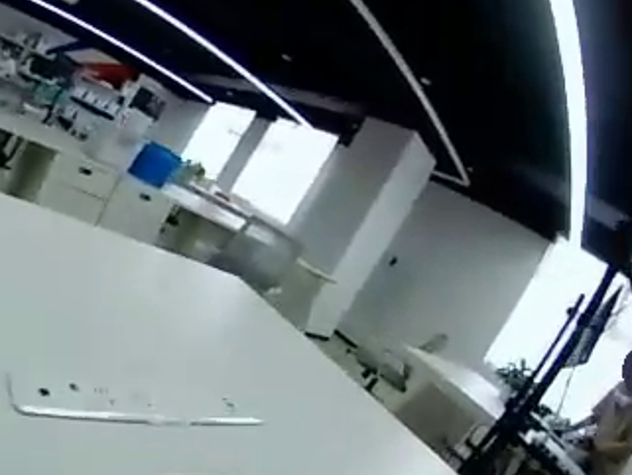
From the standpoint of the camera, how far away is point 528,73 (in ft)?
8.91

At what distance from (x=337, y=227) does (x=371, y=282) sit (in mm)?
1190

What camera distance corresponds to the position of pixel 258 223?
9.065 ft

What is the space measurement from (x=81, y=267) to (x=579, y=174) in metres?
3.45

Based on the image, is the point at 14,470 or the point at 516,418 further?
the point at 516,418

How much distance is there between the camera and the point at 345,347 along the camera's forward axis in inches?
192.00

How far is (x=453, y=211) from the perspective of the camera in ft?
16.99

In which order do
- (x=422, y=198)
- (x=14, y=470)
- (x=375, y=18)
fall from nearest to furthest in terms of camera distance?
(x=14, y=470), (x=375, y=18), (x=422, y=198)

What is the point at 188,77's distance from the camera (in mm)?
5896

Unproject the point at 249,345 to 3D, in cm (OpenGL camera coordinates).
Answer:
(-11.0, -17.9, -66.6)

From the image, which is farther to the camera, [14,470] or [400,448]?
[400,448]

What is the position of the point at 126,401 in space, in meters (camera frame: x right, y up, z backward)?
(-0.169, -0.145, -0.326)

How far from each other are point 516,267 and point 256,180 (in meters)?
3.75

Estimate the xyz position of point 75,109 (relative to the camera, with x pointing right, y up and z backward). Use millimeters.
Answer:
(-3395, 2068, -5243)

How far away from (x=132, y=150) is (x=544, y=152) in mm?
3497

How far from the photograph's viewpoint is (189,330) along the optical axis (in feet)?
1.89

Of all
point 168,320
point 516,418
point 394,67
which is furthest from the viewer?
point 394,67

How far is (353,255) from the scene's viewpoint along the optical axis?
14.253 feet

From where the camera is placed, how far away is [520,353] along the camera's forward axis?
423.2 centimetres

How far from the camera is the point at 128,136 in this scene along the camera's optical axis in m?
2.11

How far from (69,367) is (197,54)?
623.2cm

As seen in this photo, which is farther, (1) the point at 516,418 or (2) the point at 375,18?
(2) the point at 375,18

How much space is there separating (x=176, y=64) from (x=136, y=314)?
6320 mm
